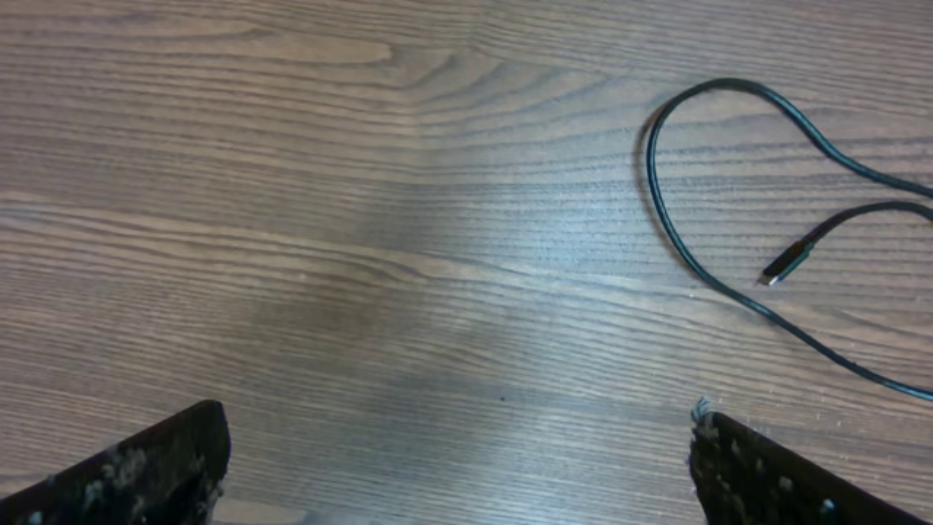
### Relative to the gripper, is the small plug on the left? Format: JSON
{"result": false}

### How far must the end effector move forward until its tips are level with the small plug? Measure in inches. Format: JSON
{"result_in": 7.2}

